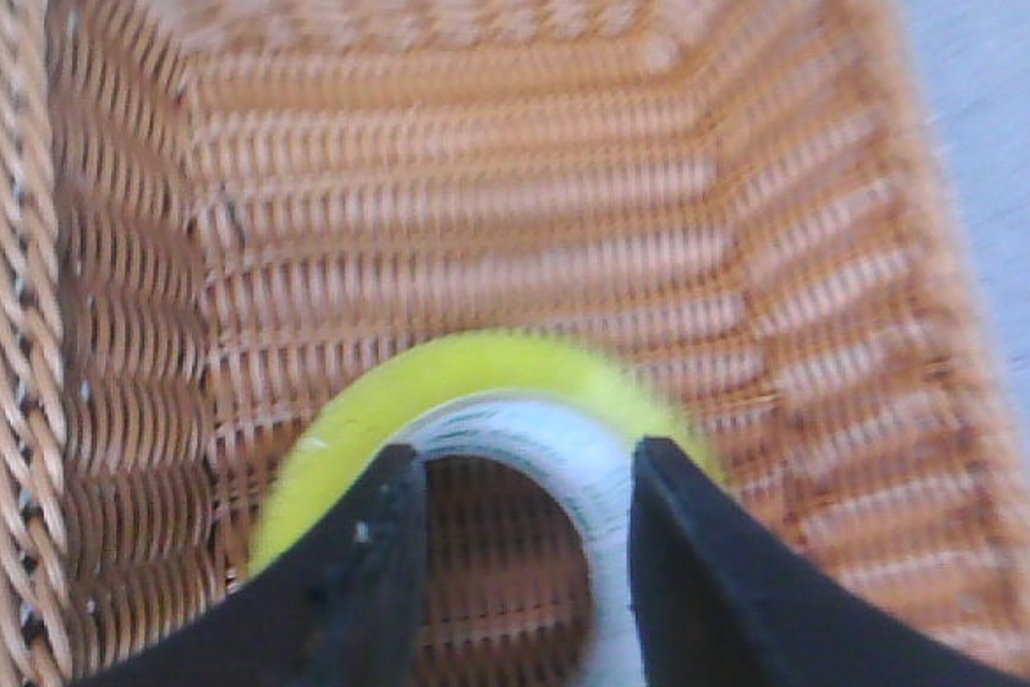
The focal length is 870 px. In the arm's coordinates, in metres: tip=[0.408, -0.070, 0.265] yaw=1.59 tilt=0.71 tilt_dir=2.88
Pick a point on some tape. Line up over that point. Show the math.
Tape: pixel (536, 404)
Where the gripper would land: (395, 565)
Gap right in the picture ≈ 0.026 m
Gap up in the picture ≈ 0.038 m
Picture right, in the arm's axes = (cos(yaw), sin(yaw)) = (cos(1.59), sin(1.59)) = (-0.019, 1.000)
Picture up, in the arm's axes = (-sin(yaw), cos(yaw)) = (-1.000, -0.019)
Move = gap right · picture right + gap up · picture up = 0.026 · (-0.019, 1.000) + 0.038 · (-1.000, -0.019) = (-0.038, 0.025) m
Goal = tip + move = (0.408, -0.070) + (-0.038, 0.025) = (0.370, -0.045) m
Distance to move = √((-0.038)² + 0.025²) = 0.045 m
Lined up before moving (within 0.02 m)? 0.045 ≥ 0.02, so no
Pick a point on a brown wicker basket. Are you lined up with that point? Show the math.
Brown wicker basket: pixel (305, 143)
Where the gripper would land: (395, 565)
Gap right in the picture ≈ -0.037 m
Gap up in the picture ≈ 0.126 m
Picture right, in the arm's axes = (cos(yaw), sin(yaw)) = (cos(1.59), sin(1.59)) = (-0.019, 1.000)
Picture up, in the arm's axes = (-sin(yaw), cos(yaw)) = (-1.000, -0.019)
Move = gap right · picture right + gap up · picture up = -0.037 · (-0.019, 1.000) + 0.126 · (-1.000, -0.019) = (-0.125, -0.039) m
Goal = tip + move = (0.408, -0.070) + (-0.125, -0.039) = (0.283, -0.109) m
Distance to move = √((-0.125)² + (-0.039)²) = 0.131 m
Lined up (within 0.02 m)? 0.131 ≥ 0.02, so no
